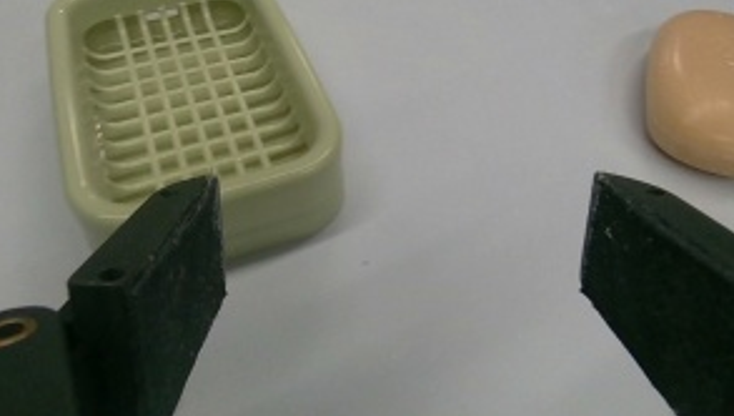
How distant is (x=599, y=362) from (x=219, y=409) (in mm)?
112

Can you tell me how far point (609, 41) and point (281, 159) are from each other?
6.95 inches

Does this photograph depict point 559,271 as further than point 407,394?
Yes

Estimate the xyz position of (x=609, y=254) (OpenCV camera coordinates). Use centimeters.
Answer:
(4.1, 0.8, 9.4)

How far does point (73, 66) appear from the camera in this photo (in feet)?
0.599

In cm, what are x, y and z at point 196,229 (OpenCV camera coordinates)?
(-2.7, 0.3, 8.4)

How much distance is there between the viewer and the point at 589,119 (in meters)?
0.228

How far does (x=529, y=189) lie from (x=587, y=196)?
0.070 feet

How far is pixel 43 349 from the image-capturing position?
0.198ft

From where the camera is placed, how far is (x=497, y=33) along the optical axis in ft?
0.843

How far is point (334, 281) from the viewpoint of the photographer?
0.176 metres

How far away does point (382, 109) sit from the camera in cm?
22.2

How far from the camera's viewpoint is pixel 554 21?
267 mm

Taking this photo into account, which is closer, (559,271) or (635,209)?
(635,209)

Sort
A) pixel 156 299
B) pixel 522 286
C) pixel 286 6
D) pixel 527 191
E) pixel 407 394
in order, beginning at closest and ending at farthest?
1. pixel 156 299
2. pixel 407 394
3. pixel 522 286
4. pixel 527 191
5. pixel 286 6

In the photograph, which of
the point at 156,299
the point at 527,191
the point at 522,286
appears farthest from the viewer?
the point at 527,191

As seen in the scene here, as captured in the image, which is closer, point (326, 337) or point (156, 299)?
point (156, 299)

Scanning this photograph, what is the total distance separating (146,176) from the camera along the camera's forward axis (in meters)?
0.176

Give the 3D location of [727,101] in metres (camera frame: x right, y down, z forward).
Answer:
(0.136, -0.040, 0.207)

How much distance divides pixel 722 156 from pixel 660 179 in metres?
0.022

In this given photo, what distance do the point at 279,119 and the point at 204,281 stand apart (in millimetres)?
116

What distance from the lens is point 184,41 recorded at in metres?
0.212

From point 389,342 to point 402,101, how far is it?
104 millimetres
